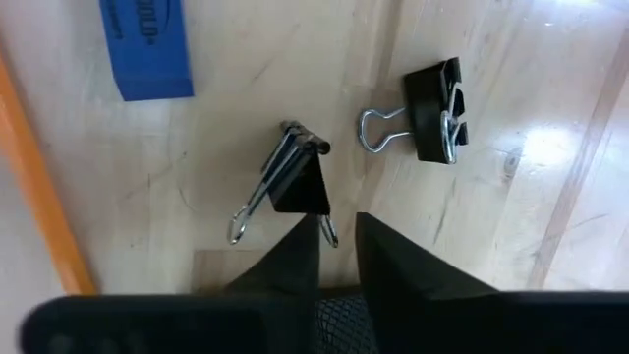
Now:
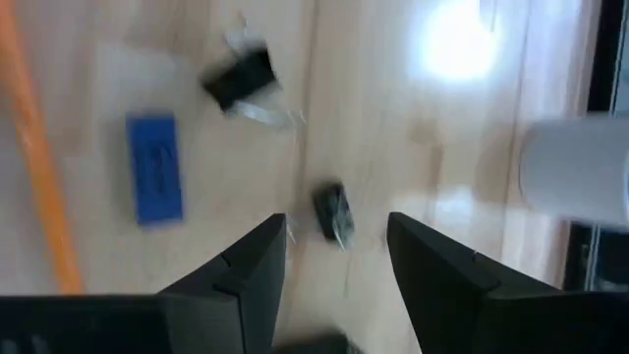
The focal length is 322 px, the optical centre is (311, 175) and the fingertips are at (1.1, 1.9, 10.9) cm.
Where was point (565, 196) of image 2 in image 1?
out of view
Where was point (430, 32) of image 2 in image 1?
out of view
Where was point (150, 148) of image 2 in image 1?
out of view
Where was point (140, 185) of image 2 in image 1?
[114, 23]
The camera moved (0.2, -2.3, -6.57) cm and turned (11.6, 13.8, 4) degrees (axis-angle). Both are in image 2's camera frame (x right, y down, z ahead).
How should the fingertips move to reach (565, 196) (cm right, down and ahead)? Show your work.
Match in image 1: out of view, so can't triangulate
Estimated depth ≈ 26.7 cm
Right of the camera ≈ 21.4 cm
Down from the camera ≈ 1.7 cm
Offset = (right, down, depth) - fingertips = (21.4, 1.7, 26.7) - (1.1, 1.9, 10.9) = (20.3, -0.2, 15.8) cm
Would the fingertips close on that exact spot? no
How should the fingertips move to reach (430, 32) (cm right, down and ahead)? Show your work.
Match in image 1: out of view, so can't triangulate
Estimated depth ≈ 22.7 cm
Right of the camera ≈ 8.5 cm
Down from the camera ≈ -10.2 cm
Offset = (right, down, depth) - fingertips = (8.5, -10.2, 22.7) - (1.1, 1.9, 10.9) = (7.4, -12.1, 11.8) cm
Would the fingertips close on that exact spot? no
